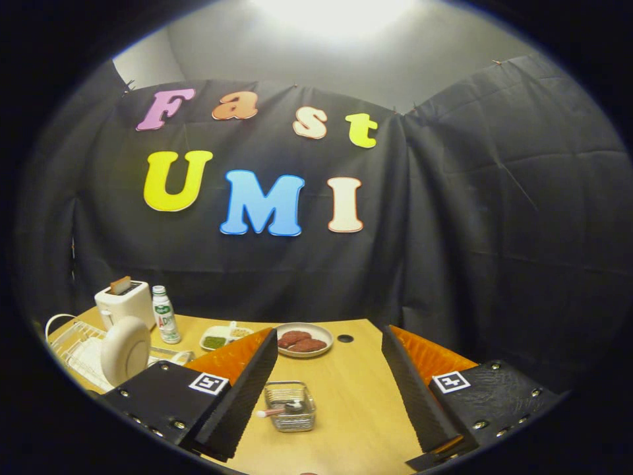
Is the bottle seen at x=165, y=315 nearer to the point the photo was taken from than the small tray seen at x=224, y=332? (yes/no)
Yes.
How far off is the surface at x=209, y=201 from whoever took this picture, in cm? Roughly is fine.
81
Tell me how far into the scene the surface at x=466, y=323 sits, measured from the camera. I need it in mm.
664
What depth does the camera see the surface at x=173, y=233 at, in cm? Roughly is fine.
76
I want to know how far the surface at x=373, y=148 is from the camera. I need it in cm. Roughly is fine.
108
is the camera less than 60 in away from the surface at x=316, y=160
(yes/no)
Yes.
